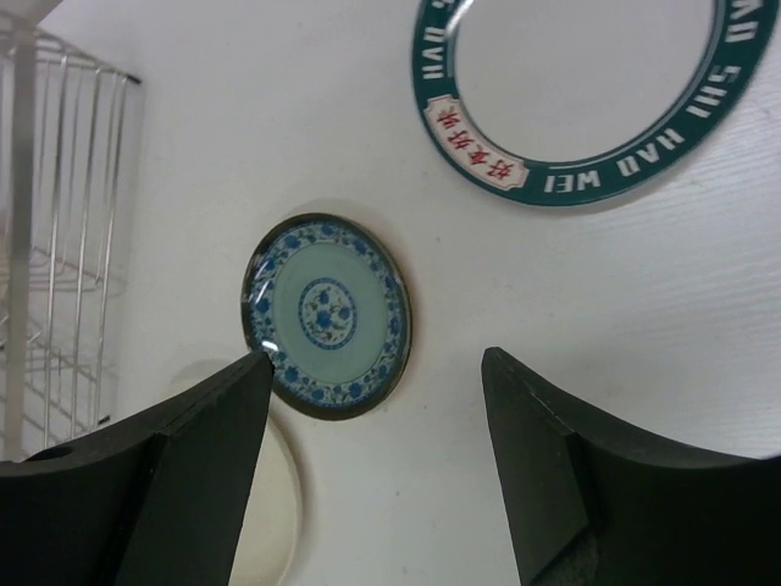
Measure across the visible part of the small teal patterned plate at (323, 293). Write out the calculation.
True size ≈ 14.7 cm
Edge pixels: (276, 228), (380, 402)
Apparent size = √((380 − 276)² + (402 − 228)²) = 203 px
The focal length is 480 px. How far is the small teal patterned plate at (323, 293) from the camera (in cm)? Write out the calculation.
Depth = focal length × true size / apparent size = 480 × 14.7 / 203 = 34.8 cm
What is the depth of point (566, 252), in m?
0.280
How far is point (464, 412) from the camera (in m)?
0.321
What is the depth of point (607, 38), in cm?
25.2
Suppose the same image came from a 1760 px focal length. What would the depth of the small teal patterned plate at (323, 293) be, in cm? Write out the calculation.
Depth = focal length × true size / apparent size = 1760 × 14.7 / 203 = 127.4 cm
